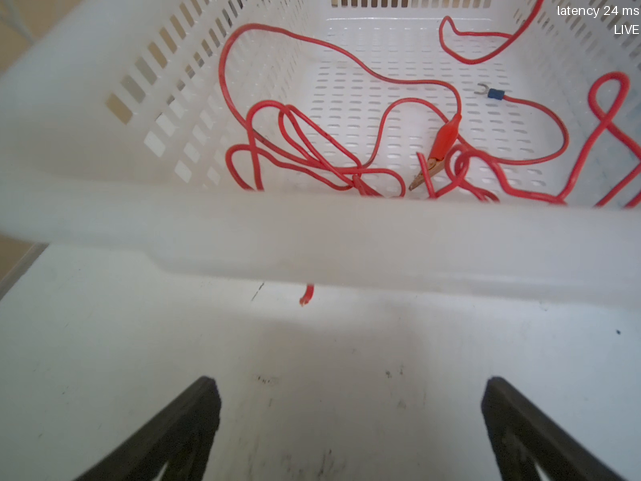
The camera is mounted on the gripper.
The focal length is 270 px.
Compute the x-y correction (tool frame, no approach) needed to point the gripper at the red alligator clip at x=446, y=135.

right 70 millimeters, up 64 millimeters

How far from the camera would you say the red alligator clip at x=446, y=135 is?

~190 millimeters

